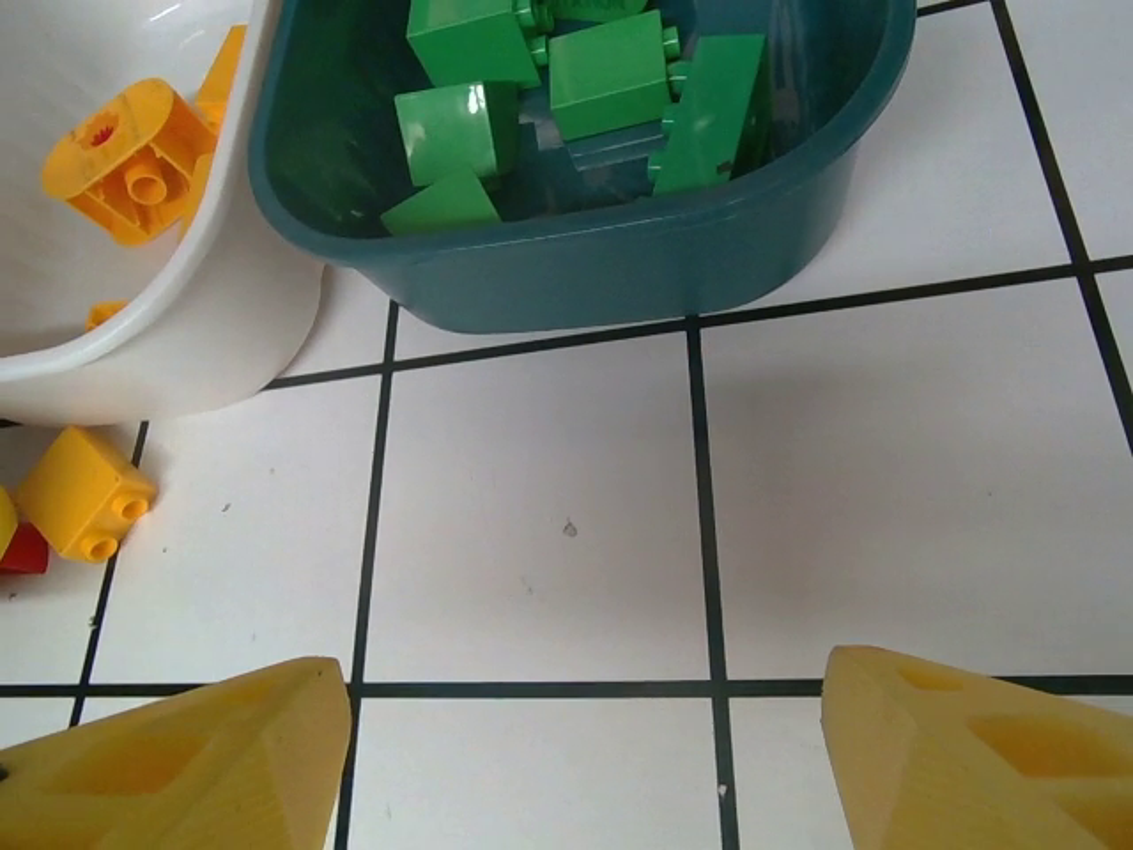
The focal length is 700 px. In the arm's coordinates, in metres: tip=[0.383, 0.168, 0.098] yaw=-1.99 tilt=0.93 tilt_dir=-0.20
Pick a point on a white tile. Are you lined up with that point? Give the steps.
White tile: pixel (540, 535)
Going straight down, the gripper lands at: (683, 717)
Gap right in the picture: about -0.035 m
Gap up in the picture: about 0.048 m
Picture right, in the arm's axes = (cos(yaw), sin(yaw)) = (cos(-1.99), sin(-1.99)) = (-0.407, -0.913)
Picture up, in the arm's axes = (-sin(yaw), cos(yaw)) = (0.913, -0.407)
Move = gap right * picture right + gap up * picture up = -0.035 * (-0.407, -0.913) + 0.048 * (0.913, -0.407) = (0.058, 0.012) m
Target = tip + move = (0.383, 0.168) + (0.058, 0.012) = (0.441, 0.180) m
Distance to move = sqrt(0.058^2 + 0.012^2) = 0.059 m
Lined up (within 0.02 m)? 0.059 >= 0.02, so no
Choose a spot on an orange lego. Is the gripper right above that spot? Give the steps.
Orange lego: pixel (84, 494)
Going straight down, the gripper lands at: (683, 717)
Gap right in the picture: about -0.189 m
Gap up in the picture: about 0.072 m
Picture right, in the arm's axes = (cos(yaw), sin(yaw)) = (cos(-1.99), sin(-1.99)) = (-0.407, -0.913)
Picture up, in the arm's axes = (-sin(yaw), cos(yaw)) = (0.913, -0.407)
Move = gap right * picture right + gap up * picture up = -0.189 * (-0.407, -0.913) + 0.072 * (0.913, -0.407) = (0.143, 0.143) m
Target = tip + move = (0.383, 0.168) + (0.143, 0.143) = (0.526, 0.311) m
Distance to move = sqrt(0.143^2 + 0.143^2) = 0.202 m
Lined up (within 0.02 m)? 0.202 >= 0.02, so no
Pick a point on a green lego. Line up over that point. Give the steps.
Green lego: pixel (608, 66)
Going straight down, the gripper lands at: (683, 717)
Gap right in the picture: about -0.003 m
Gap up in the picture: about 0.193 m
Picture right, in the arm's axes = (cos(yaw), sin(yaw)) = (cos(-1.99), sin(-1.99)) = (-0.407, -0.913)
Picture up, in the arm's axes = (-sin(yaw), cos(yaw)) = (0.913, -0.407)
Move = gap right * picture right + gap up * picture up = -0.003 * (-0.407, -0.913) + 0.193 * (0.913, -0.407) = (0.177, -0.076) m
Target = tip + move = (0.383, 0.168) + (0.177, -0.076) = (0.560, 0.092) m
Distance to move = sqrt(0.177^2 + (-0.076)^2) = 0.193 m
Lined up already (within 0.02 m)? 0.193 >= 0.02, so no
